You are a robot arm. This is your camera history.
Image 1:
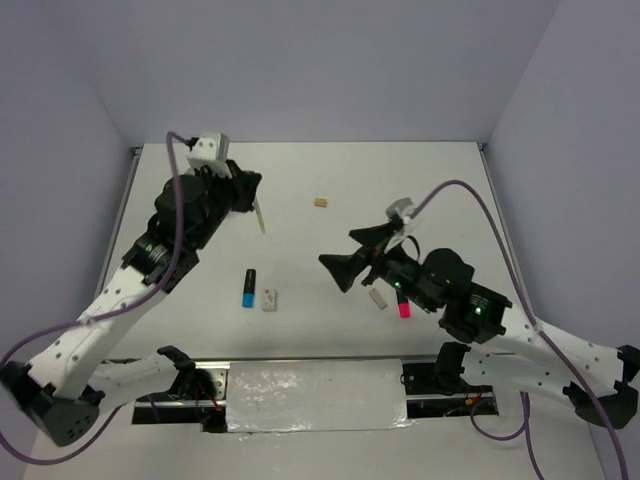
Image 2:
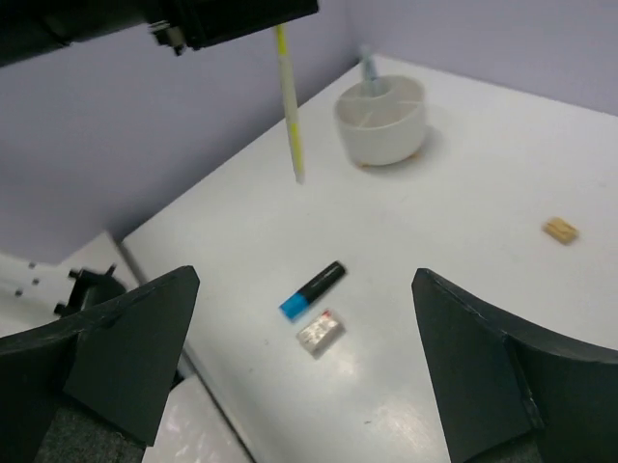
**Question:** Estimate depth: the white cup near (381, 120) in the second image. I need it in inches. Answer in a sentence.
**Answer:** It's 23.7 in away.

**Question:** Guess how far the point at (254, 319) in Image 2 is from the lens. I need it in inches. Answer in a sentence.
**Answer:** Its depth is about 20.8 in.

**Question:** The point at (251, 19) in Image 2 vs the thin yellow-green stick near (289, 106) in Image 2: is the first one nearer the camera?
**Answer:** yes

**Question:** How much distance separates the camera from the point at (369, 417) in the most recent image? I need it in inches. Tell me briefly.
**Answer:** Close to 16.1 in.

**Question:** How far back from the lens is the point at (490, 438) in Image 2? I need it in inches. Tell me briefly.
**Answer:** About 3.3 in from the camera.

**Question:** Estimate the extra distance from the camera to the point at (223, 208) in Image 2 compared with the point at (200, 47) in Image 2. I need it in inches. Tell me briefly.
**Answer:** Something like 18.4 in.

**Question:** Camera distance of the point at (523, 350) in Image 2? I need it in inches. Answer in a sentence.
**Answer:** Its depth is about 2.8 in.

